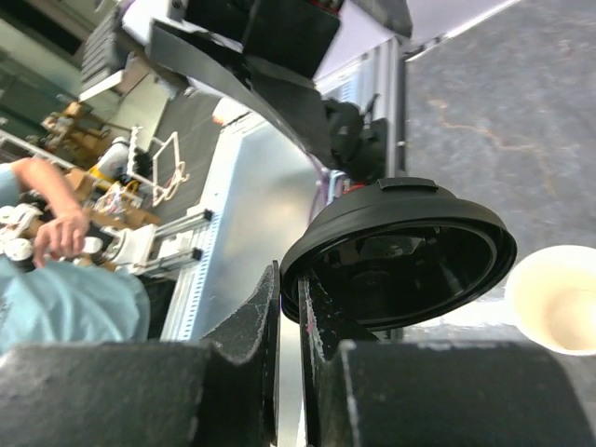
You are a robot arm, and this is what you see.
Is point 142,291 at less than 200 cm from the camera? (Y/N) Y.
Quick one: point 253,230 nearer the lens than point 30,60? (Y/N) Y.
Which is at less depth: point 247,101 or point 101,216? Point 247,101.
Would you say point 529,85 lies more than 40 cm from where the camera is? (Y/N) Y.
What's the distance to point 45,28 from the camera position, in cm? About 425.0 cm.
